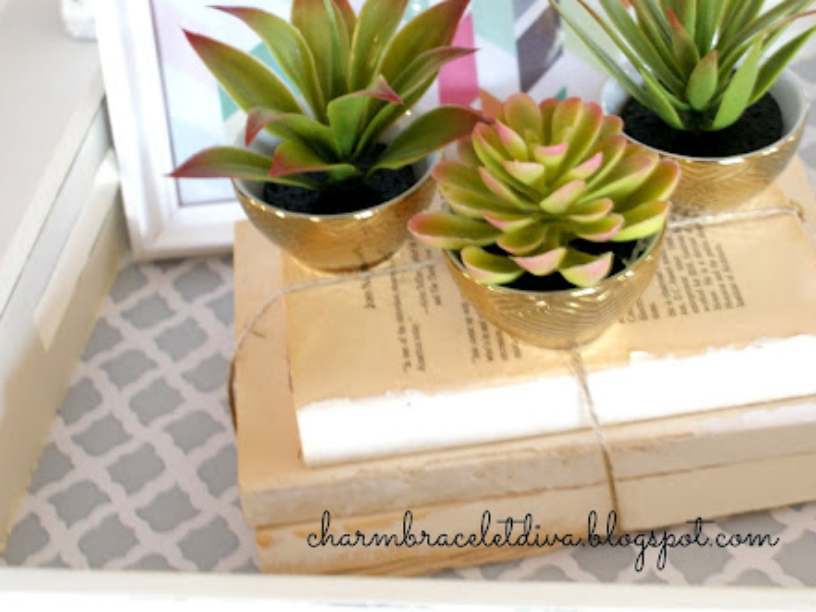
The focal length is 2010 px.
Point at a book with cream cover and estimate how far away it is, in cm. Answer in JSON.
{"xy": [554, 461], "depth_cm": 64.2}
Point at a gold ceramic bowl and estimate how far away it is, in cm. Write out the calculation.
Pixel: (559, 304)
Endpoints: (478, 311), (644, 289)
Apparent span = √((644 − 478)² + (311 − 289)²) = 167 px
True span ≈ 5.2 cm
Depth = focal length × true span / apparent span = 2010 × 5.2 / 167 = 62.6 cm
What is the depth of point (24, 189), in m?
0.72
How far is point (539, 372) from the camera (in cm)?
63.3
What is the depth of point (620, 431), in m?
0.64
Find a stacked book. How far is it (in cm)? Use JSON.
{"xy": [515, 418], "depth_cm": 64.1}
